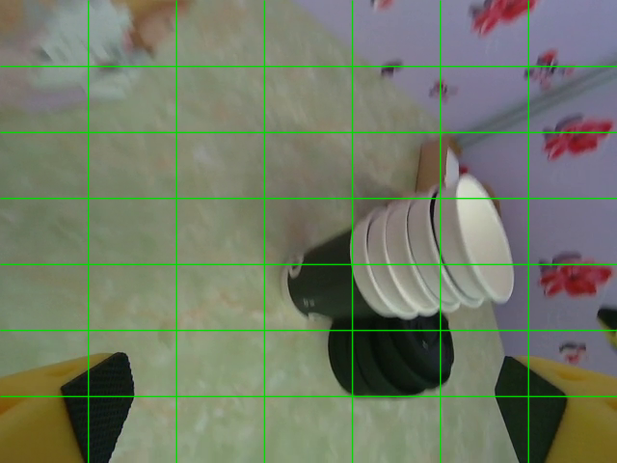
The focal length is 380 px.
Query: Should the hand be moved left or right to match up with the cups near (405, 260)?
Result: right
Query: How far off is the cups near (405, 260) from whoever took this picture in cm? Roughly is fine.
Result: 25 centimetres
